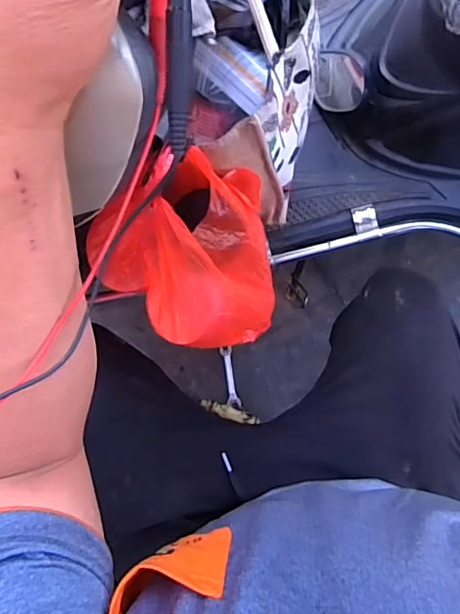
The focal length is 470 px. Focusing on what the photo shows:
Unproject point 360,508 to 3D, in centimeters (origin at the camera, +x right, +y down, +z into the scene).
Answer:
(11.5, 17.7, 41.7)

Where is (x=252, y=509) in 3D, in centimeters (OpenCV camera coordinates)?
(2.1, 19.1, 44.5)

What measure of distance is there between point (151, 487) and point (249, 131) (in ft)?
1.439

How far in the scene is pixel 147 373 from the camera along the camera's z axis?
673 mm

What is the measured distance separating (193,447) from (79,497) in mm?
325

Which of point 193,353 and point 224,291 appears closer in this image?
point 224,291

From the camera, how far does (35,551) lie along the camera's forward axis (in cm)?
26.7

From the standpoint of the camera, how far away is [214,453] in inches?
24.44

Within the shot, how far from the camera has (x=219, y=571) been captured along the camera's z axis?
12.21 inches

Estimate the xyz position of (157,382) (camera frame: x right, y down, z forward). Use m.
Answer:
(-0.103, 0.107, 0.668)

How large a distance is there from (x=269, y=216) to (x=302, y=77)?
0.209 metres

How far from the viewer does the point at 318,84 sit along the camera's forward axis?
813 mm

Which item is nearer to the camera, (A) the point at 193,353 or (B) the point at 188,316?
(B) the point at 188,316

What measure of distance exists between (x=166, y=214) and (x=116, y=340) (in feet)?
1.113

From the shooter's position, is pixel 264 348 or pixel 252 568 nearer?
pixel 252 568

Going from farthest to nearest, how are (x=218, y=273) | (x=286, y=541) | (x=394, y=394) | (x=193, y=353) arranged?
(x=193, y=353), (x=394, y=394), (x=218, y=273), (x=286, y=541)

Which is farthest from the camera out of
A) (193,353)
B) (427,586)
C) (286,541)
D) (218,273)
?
(193,353)

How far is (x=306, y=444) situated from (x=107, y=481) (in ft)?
0.835

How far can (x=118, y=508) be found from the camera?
57.5 centimetres

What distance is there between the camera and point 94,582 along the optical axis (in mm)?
282

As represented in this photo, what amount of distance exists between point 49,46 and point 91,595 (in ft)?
0.929

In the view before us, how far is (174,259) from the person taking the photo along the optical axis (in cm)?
41.9

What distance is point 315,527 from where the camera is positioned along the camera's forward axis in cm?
37.9
